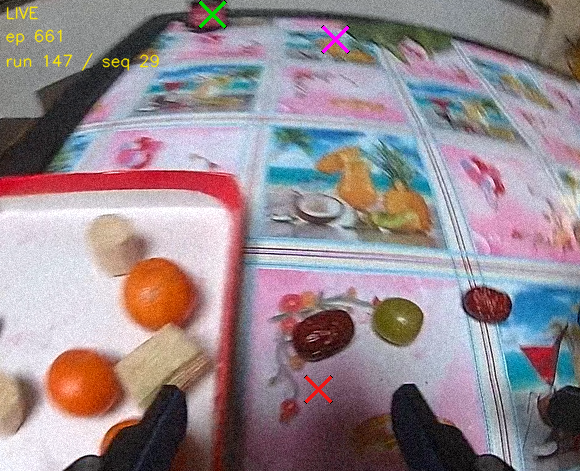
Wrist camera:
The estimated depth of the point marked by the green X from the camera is 49.7 cm.
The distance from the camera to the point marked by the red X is 16.9 cm.
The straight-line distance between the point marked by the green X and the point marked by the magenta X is 18.9 cm.
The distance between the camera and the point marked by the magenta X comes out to 50.3 cm.
